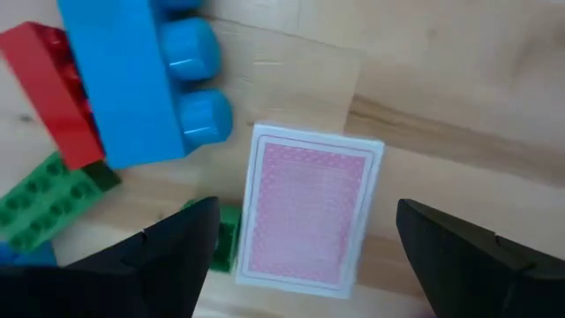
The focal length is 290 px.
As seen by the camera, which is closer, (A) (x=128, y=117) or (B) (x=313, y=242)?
(A) (x=128, y=117)

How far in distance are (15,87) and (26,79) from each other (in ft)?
0.153

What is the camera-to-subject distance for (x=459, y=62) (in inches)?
5.84

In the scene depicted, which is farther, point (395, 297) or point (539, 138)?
point (395, 297)

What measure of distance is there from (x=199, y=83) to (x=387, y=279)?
0.163 metres

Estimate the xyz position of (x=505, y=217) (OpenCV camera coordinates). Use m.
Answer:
(0.132, 0.034, 0.169)

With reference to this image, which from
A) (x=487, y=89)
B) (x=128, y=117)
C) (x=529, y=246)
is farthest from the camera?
(x=529, y=246)

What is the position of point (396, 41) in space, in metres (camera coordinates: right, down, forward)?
(0.059, -0.061, 0.147)

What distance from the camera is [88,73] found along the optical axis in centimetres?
12.4

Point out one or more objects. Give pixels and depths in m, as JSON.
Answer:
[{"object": "pink-backed card", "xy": [309, 177], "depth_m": 0.148}, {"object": "blue brick", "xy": [133, 80], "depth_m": 0.126}]

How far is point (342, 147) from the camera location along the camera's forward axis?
0.470 feet

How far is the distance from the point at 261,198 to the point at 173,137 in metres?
0.054

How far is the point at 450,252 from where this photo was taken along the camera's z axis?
0.254 ft

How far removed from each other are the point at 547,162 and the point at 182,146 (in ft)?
0.648

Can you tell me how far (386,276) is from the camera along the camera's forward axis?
181 millimetres

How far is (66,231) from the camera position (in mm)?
179

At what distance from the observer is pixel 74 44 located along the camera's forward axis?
0.400 feet

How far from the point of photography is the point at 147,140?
0.434 ft
